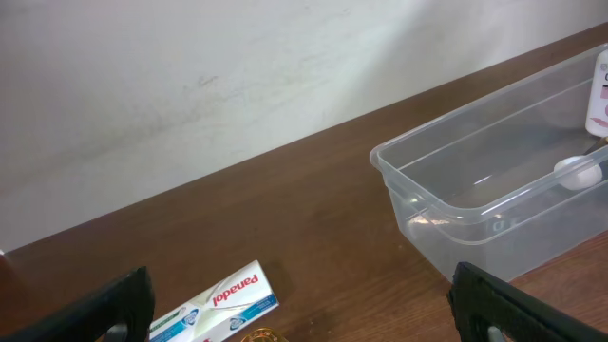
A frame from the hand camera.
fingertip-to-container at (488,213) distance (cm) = 15.6
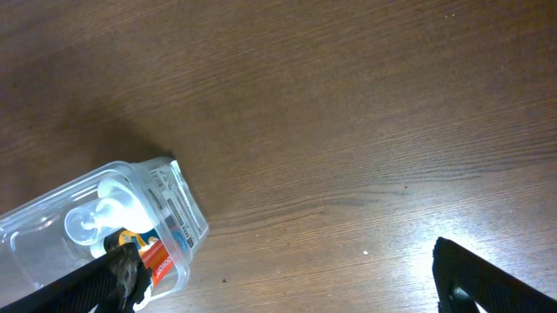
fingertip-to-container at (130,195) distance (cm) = 19.7
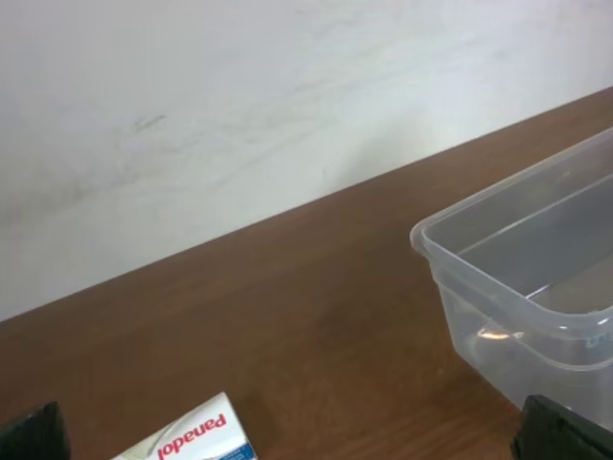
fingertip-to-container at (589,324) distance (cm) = 15.7
